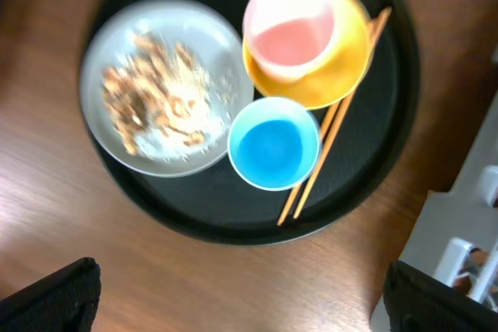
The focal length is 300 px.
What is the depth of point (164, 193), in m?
0.345
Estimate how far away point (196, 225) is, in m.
0.341
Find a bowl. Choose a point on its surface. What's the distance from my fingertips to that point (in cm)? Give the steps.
Where the fingertips would meet: at (239, 275), depth ≈ 9.5 cm
Bowl: at (274, 136), depth ≈ 26.4 cm
Forward = object depth - fingertip depth = 26.4 - 9.5 = 16.9 cm
Right of the fingertips ≈ 3.1 cm
Down from the fingertips ≈ -6.0 cm
Straight-line distance = √(forward² + right² + down²) = √(16.9² + 3.1² + (-6.0)²) = 18.2 cm
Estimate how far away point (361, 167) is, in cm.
32.8
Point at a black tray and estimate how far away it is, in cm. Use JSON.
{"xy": [207, 204], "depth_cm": 34.2}
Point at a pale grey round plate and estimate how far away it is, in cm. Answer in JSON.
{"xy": [182, 21], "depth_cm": 33.4}
